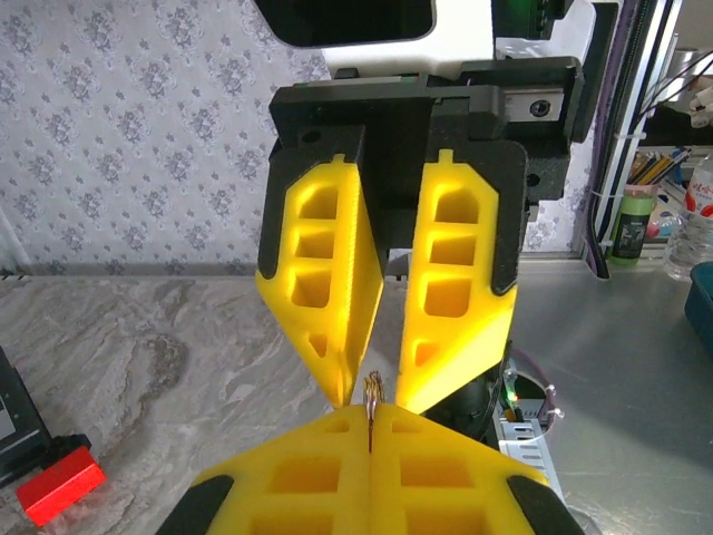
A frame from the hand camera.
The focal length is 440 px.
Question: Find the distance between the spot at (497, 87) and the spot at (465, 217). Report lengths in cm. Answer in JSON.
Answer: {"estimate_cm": 3.8}

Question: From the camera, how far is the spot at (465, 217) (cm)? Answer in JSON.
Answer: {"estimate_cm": 11.6}

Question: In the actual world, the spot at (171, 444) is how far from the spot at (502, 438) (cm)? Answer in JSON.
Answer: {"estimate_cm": 34.6}

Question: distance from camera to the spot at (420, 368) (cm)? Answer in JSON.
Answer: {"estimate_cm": 10.2}

